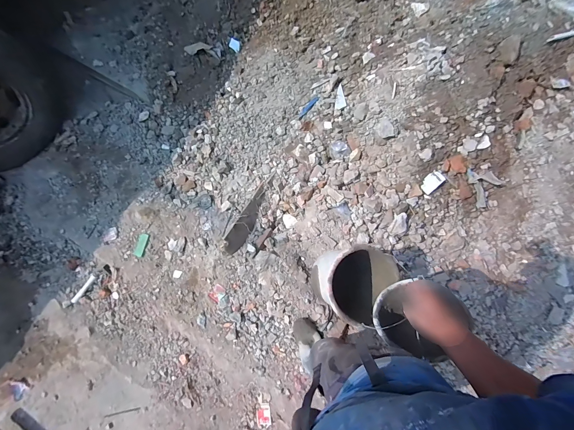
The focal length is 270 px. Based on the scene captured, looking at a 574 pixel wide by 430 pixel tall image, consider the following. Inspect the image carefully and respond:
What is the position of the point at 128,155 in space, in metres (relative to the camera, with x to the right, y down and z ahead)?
(-0.940, -0.355, 1.597)

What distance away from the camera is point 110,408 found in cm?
133.0

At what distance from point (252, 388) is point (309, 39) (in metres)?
1.81

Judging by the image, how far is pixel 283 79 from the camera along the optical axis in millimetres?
1459

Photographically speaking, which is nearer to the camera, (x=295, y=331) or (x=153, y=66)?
(x=295, y=331)

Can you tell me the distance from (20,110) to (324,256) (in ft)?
6.19

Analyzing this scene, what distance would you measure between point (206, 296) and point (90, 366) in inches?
27.60

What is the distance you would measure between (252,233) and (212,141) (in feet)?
1.96

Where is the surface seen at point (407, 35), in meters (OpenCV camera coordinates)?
(0.630, -0.941, 1.409)

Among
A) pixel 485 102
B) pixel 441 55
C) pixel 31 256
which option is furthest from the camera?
pixel 31 256

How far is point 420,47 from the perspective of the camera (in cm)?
124.7

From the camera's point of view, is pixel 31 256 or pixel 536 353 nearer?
pixel 536 353

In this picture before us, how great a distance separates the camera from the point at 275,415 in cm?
123.9

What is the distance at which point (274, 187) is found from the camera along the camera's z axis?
1.35m

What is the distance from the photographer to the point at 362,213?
1.21 meters

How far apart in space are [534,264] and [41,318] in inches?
94.55

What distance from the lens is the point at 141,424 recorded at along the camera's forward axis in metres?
1.27

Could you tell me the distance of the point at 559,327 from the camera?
1.15 m

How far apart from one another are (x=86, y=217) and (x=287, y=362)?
135.9cm

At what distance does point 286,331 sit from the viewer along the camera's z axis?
1.27 metres

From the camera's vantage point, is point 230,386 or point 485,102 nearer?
point 485,102

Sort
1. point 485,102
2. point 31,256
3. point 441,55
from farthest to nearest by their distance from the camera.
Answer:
1. point 31,256
2. point 441,55
3. point 485,102

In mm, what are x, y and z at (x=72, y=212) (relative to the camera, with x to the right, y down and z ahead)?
(-1239, -12, 1552)
